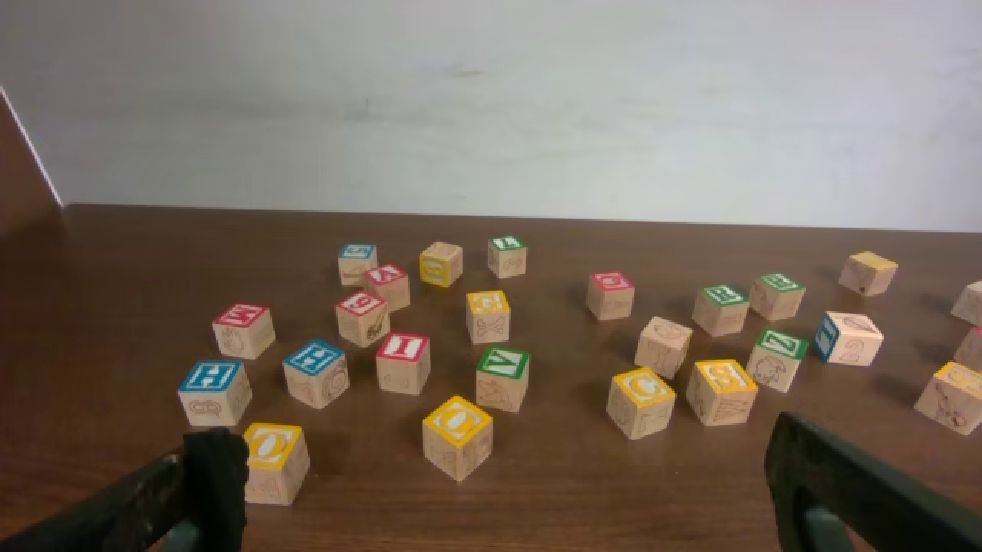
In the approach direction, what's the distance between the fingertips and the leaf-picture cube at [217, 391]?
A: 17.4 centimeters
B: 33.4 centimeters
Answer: A
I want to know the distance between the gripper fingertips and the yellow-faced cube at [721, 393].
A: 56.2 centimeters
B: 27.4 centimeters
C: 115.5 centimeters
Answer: B
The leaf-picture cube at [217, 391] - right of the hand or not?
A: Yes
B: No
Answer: B
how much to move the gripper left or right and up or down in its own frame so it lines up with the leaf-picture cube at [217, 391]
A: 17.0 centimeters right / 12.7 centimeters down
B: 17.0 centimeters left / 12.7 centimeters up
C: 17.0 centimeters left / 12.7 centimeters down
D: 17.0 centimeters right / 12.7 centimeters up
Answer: C
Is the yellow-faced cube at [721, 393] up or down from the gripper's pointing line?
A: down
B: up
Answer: A
